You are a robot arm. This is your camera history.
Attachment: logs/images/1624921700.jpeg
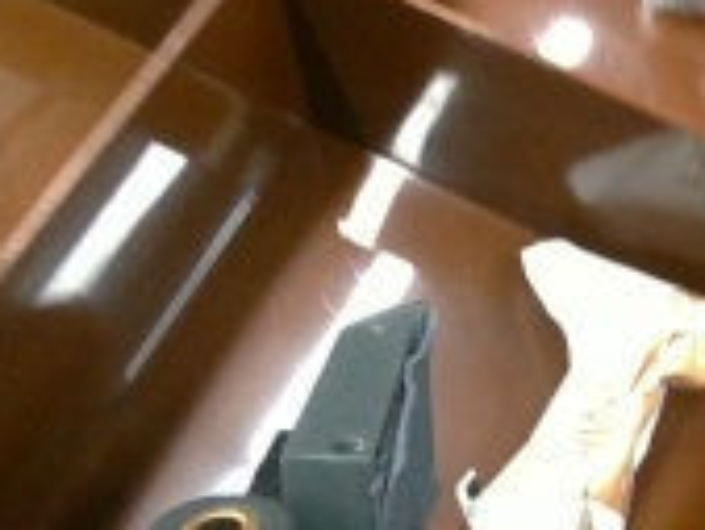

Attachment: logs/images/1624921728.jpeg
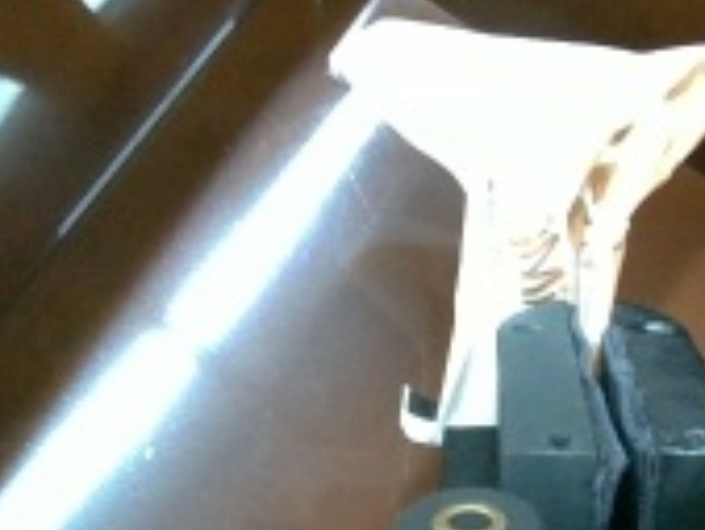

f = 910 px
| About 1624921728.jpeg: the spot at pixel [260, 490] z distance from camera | 5 in |
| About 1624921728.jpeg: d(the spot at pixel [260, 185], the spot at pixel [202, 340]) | 1 in |
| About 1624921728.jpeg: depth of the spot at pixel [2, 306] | 5 in |
